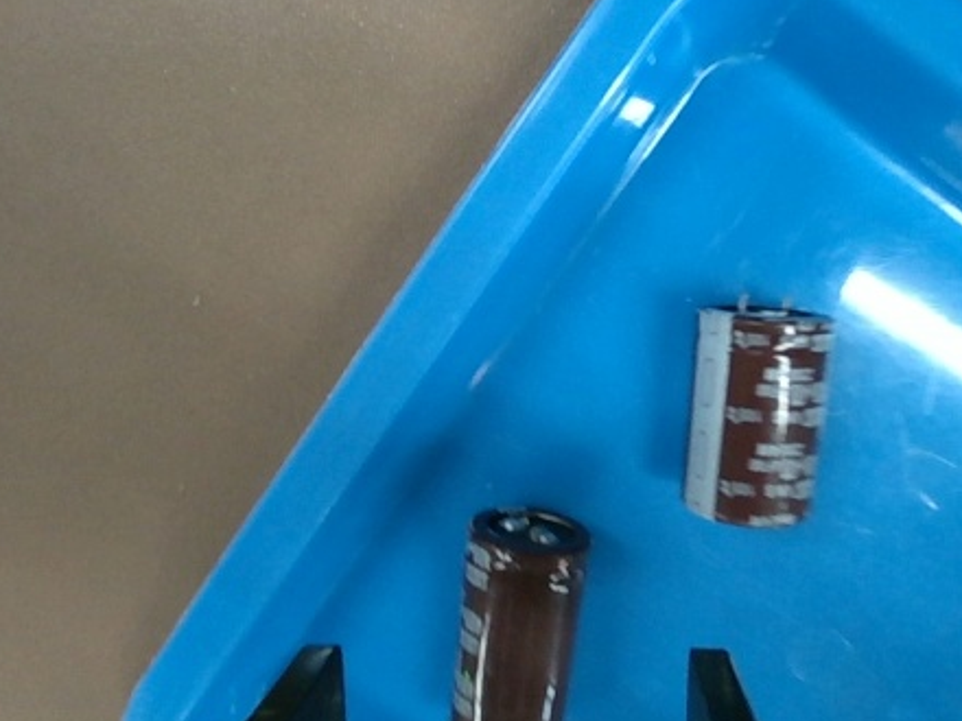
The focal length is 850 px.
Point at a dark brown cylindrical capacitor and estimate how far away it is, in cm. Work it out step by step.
Location: (528, 553)
Edges: (460, 639), (572, 656)
Span in the image = √((572 − 460)² + (656 − 639)²) = 113 px
Real span ≈ 2.7 cm
Distance = focal length × real span / span in the image = 850 × 2.7 / 113 = 20.3 cm
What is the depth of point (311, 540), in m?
0.189
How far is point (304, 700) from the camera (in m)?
0.135
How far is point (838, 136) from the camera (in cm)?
19.5
